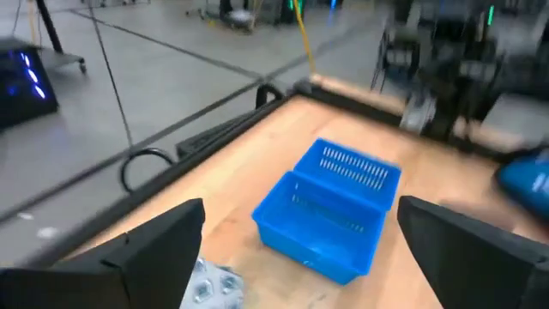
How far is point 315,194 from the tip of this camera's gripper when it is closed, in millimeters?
316

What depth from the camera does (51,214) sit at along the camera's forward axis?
1.420 m

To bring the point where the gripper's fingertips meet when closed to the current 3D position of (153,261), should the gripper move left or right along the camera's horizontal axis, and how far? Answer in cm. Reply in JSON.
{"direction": "left", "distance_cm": 4.1}

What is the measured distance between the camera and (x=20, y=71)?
191.5 centimetres

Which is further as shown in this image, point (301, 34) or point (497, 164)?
point (301, 34)

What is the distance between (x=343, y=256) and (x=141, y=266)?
14.15 inches

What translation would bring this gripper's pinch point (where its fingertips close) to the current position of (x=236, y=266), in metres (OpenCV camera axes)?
(-0.063, 0.122, 0.249)

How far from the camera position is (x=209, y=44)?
356.3 cm

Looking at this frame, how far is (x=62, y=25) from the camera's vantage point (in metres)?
3.469

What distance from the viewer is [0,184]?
5.022ft

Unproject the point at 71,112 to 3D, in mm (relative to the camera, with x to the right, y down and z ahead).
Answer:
(-1597, -352, 2139)

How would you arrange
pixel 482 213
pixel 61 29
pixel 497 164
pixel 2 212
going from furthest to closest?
1. pixel 61 29
2. pixel 2 212
3. pixel 497 164
4. pixel 482 213

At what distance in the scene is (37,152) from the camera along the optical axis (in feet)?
5.772

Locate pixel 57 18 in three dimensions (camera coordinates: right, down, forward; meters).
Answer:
(-2.895, -1.829, 3.618)

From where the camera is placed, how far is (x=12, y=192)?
58.93 inches

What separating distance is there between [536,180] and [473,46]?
10.03 inches

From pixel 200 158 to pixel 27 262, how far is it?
26.8 cm

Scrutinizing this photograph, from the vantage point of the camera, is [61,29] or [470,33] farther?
[61,29]

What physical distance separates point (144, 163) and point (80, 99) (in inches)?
45.65

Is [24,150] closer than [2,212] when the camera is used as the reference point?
No

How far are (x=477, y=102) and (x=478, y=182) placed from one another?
16.5 cm

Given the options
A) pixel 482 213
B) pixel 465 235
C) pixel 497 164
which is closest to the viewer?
pixel 465 235

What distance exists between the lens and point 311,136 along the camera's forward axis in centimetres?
61.4

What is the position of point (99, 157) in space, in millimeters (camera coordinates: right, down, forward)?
(-1139, 1, 1774)

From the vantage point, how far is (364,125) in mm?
677

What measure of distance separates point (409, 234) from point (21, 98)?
2.705 m

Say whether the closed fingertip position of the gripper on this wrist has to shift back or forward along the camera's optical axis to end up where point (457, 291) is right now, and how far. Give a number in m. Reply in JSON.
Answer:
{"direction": "back", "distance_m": 0.032}
